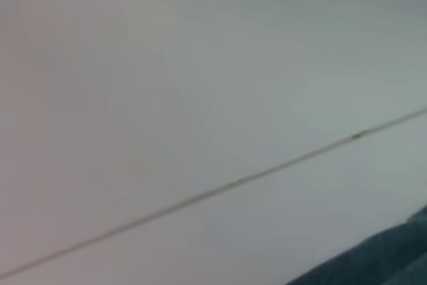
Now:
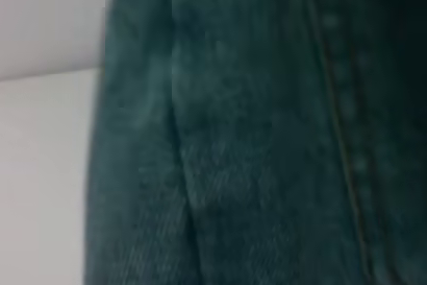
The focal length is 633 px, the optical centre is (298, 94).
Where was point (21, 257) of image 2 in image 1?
[228, 103]
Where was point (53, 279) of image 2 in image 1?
[261, 125]
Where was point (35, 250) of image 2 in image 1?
[238, 98]
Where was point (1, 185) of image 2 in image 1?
[188, 36]
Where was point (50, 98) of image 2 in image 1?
out of view
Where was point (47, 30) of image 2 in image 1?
out of view
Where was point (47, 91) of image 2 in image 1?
out of view
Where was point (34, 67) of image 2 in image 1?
out of view
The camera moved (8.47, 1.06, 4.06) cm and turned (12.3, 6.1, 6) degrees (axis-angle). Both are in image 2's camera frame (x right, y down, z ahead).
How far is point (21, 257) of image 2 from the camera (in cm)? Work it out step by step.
Same point in image 1: (228, 103)
Lens distortion: small
Without the rotation = (228, 103) rotated by (-12.3, -6.1, -6) degrees = (164, 254)
Parallax in x = 164 - 21 = 143 px
Pixels from centre = 164 - 298 = -134 px
Depth = (focal length * move right - pixels from centre * move ahead) / parallax = (633 * 8.47 - (-134) * 4.06) / 143 = (5361.51 - (-544.04)) / 143 = 5905.55 / 143 = 41.3 cm
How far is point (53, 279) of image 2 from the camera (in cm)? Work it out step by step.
Same point in image 1: (261, 125)
Lens distortion: small
Without the rotation = (261, 125) rotated by (-12.3, -6.1, -6) degrees = (201, 274)
Parallax in x = 201 - 53 = 148 px
Pixels from centre = 201 - 298 = -97 px
Depth = (focal length * move right - pixels from centre * move ahead) / parallax = (633 * 8.47 - (-97) * 4.06) / 148 = (5361.51 - (-393.82)) / 148 = 5755.33 / 148 = 38.9 cm
